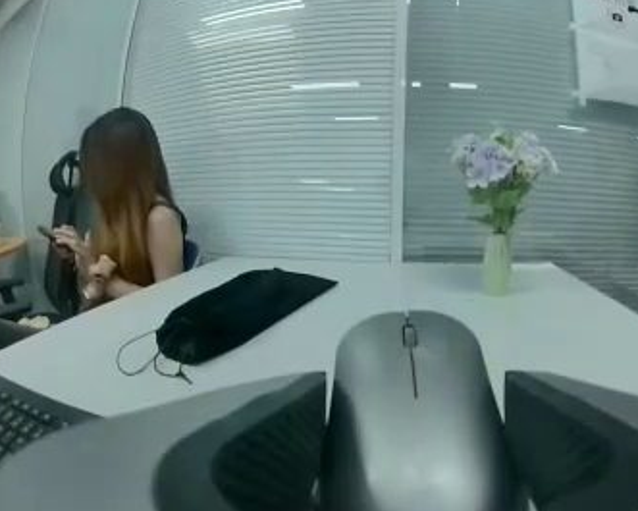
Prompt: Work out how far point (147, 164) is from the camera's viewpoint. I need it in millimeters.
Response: That's 798 millimeters.

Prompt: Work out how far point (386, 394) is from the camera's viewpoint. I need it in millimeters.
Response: That's 87 millimeters.

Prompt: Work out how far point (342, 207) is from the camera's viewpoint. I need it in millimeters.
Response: That's 829 millimeters.

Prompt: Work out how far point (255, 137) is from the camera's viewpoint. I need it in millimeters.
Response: That's 872 millimeters.

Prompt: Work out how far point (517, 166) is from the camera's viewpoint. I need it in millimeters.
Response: That's 346 millimeters.

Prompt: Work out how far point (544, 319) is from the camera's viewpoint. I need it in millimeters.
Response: That's 367 millimeters.

